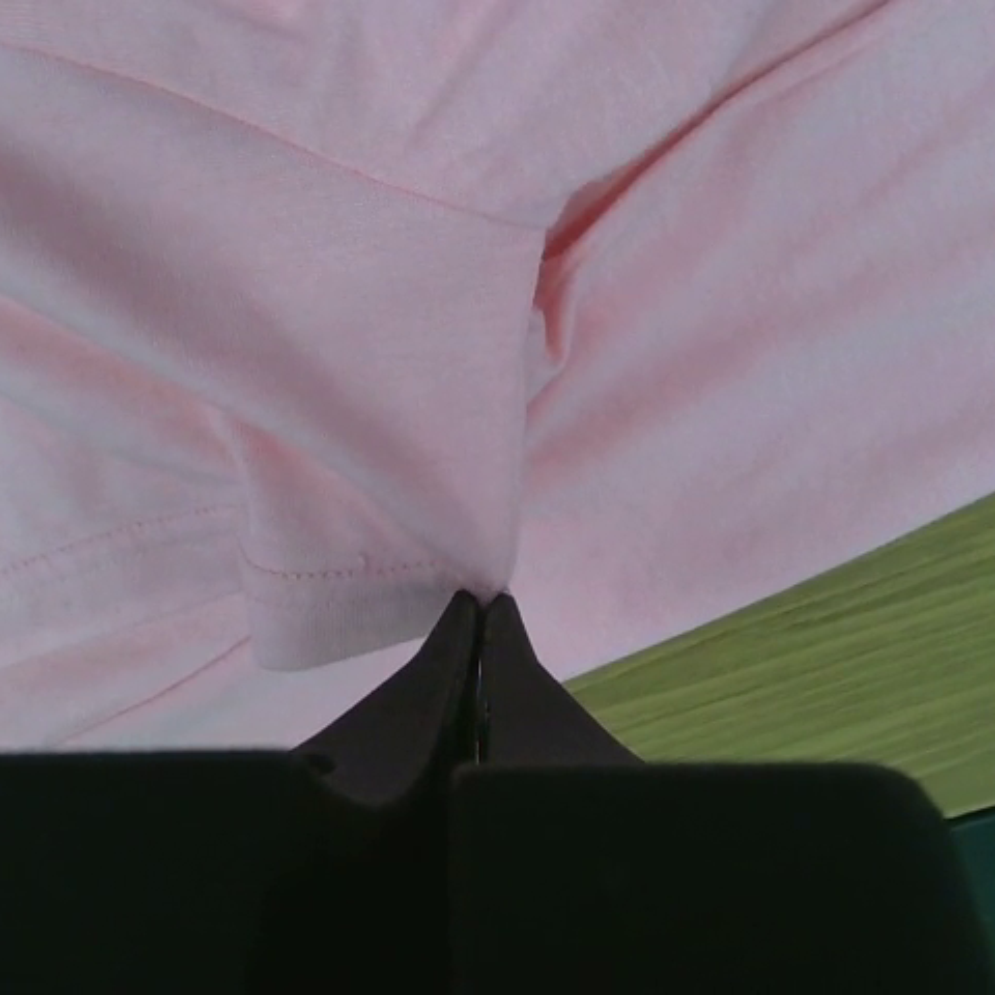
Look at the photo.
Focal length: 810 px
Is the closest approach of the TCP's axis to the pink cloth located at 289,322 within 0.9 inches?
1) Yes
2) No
2)
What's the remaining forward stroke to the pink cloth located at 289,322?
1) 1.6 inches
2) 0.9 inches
1)
